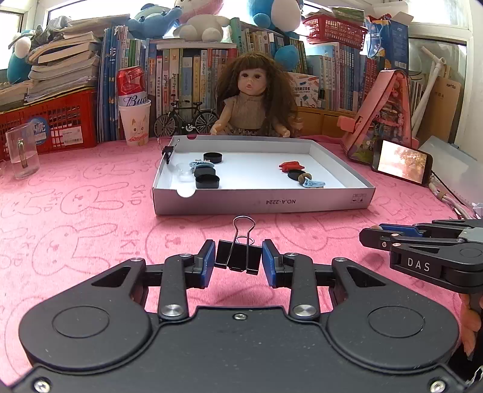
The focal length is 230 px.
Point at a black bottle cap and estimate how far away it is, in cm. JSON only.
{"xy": [213, 157], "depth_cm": 38.6}
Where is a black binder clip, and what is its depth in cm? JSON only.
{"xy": [238, 257], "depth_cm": 15.2}
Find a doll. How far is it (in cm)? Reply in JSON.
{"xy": [255, 96], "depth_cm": 47.5}
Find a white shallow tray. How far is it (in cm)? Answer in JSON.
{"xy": [252, 179], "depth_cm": 35.2}
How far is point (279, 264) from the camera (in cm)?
10.4
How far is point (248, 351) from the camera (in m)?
0.045
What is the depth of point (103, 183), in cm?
30.5
